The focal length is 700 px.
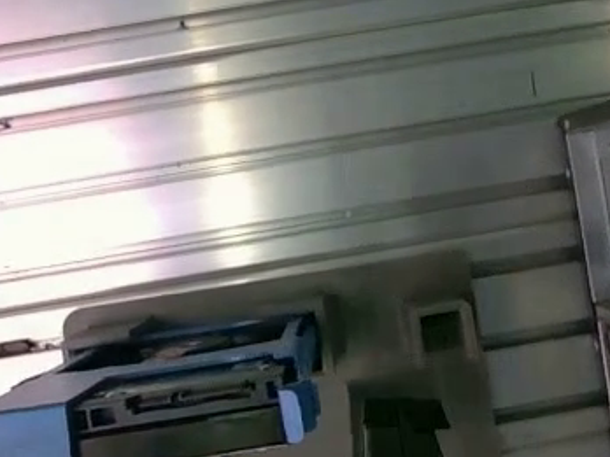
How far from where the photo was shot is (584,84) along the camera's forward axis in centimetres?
36.4

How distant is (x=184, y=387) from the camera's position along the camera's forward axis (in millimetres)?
232

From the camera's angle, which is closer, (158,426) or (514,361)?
(158,426)

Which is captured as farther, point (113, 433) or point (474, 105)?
point (474, 105)

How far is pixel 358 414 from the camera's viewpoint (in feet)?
1.226

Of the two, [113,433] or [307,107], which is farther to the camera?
[307,107]

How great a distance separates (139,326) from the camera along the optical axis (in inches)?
14.29

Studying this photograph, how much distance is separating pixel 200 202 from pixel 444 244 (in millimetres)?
133

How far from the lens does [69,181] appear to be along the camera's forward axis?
385 mm

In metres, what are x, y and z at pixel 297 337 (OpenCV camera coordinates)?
(-0.003, 0.044, 0.289)

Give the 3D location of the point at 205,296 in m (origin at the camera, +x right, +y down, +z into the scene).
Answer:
(-0.052, 0.036, 0.378)

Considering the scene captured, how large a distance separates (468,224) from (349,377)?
0.337 feet

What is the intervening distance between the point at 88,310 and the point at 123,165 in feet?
0.260

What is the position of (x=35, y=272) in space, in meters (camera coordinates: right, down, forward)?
(-0.145, 0.023, 0.389)

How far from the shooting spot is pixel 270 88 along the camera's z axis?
375 millimetres

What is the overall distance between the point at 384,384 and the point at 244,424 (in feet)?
0.530

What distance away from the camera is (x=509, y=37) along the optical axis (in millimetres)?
366

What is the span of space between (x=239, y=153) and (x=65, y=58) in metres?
0.108

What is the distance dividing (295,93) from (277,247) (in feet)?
0.275

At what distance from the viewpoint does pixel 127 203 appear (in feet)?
1.256

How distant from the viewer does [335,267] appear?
1.236 feet
